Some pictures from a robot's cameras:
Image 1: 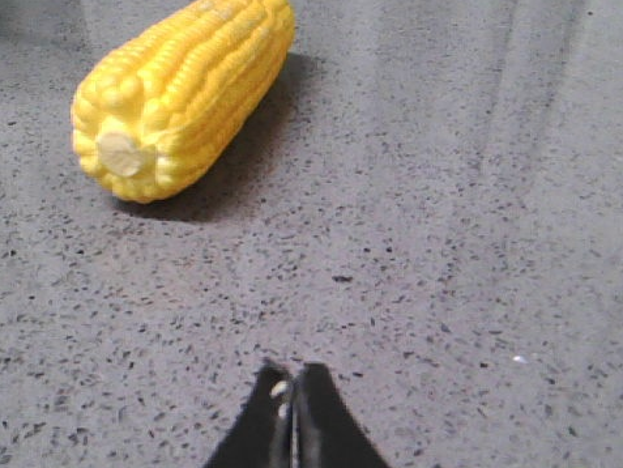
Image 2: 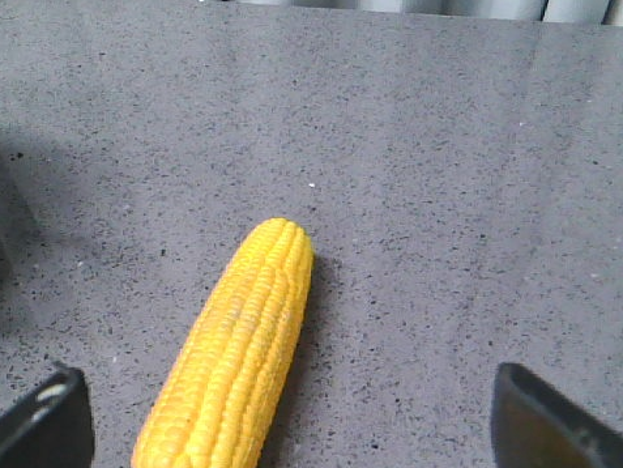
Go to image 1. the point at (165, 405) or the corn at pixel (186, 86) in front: point at (165, 405)
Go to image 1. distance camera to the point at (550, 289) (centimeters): 20.5
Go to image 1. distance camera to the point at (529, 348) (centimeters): 18.4
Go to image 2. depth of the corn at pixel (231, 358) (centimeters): 26.6
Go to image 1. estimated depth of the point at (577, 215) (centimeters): 23.9
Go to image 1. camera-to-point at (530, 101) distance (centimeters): 31.5
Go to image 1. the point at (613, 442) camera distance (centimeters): 16.1
